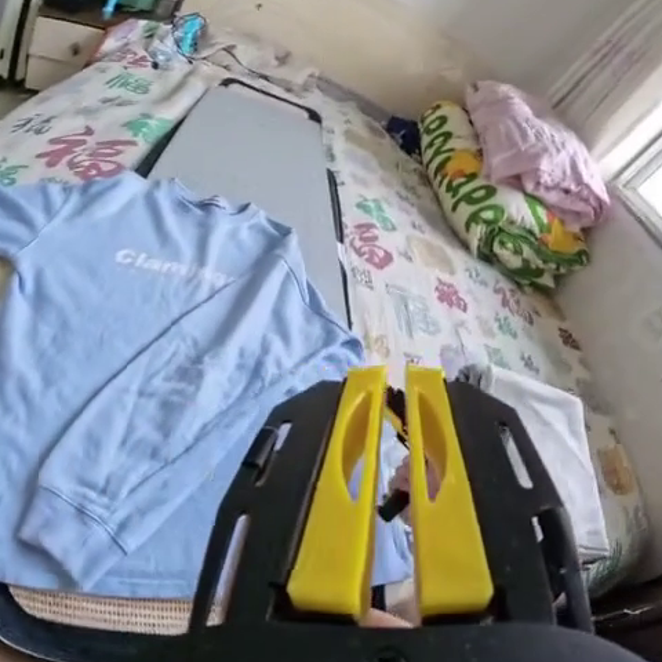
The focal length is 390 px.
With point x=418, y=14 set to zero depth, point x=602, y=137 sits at -0.44 m.
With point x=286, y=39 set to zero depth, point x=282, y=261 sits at -1.63 m.
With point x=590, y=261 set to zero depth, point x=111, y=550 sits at -1.85 m.
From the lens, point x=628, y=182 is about 2.60 m away.
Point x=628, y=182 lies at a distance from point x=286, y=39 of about 3.27 m.
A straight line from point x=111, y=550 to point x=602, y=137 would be 3.67 m long.
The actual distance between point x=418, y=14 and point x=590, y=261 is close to 2.70 m.
